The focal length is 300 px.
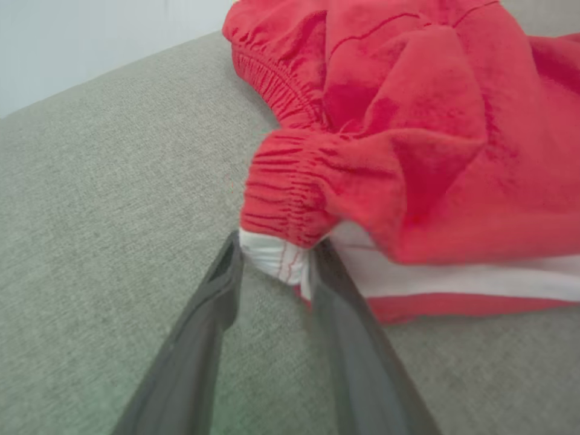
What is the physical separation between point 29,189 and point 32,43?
12.35 inches

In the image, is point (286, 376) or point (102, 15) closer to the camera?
point (286, 376)

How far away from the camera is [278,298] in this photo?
11.0cm

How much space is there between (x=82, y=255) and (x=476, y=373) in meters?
0.162

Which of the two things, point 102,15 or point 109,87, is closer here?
point 109,87

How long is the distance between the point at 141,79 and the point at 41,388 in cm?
22.1

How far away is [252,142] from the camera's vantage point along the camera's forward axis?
163mm

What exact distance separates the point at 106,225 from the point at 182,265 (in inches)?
1.79

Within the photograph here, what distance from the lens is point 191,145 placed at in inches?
6.50

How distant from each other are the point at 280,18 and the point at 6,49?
1.170ft

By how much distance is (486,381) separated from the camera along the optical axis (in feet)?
0.331

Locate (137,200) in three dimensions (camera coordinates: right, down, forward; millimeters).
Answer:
(-74, -8, 139)

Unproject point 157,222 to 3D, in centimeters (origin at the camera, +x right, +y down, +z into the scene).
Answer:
(-6.0, 0.2, 13.0)

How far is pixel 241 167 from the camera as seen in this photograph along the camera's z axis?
0.497ft

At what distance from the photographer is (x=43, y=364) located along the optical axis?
9.3cm

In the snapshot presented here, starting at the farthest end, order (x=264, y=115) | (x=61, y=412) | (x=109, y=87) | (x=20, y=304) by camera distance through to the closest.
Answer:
1. (x=109, y=87)
2. (x=264, y=115)
3. (x=20, y=304)
4. (x=61, y=412)

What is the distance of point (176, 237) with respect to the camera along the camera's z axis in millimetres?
125

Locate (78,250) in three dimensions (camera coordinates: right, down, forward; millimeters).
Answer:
(-92, 14, 121)

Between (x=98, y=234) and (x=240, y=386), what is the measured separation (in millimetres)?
92

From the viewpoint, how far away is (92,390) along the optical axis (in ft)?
0.293

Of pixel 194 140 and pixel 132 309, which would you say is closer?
pixel 132 309

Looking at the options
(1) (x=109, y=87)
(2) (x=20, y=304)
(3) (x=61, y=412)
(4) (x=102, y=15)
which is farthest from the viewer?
(4) (x=102, y=15)

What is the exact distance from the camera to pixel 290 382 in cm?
9.4
